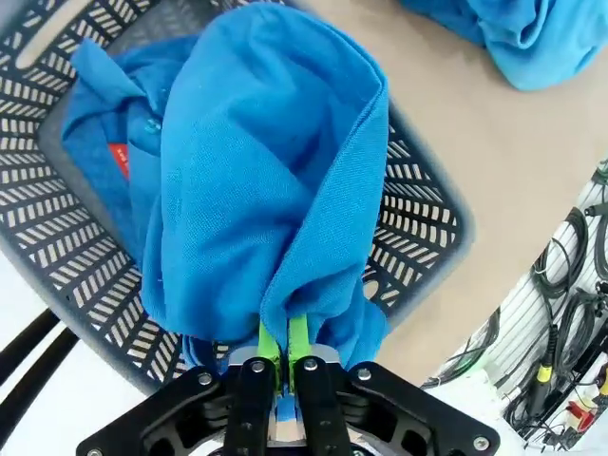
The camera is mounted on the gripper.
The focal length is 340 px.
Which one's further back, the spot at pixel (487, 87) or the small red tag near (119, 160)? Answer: The spot at pixel (487, 87).
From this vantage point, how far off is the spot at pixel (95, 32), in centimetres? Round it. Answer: 21 centimetres.
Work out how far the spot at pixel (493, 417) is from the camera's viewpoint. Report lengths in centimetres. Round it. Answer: 53 centimetres.
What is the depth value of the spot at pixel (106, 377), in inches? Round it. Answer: 23 inches.
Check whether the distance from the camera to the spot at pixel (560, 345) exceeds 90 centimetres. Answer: Nope.
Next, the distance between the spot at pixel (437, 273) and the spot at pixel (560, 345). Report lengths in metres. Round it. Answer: 0.61 metres.
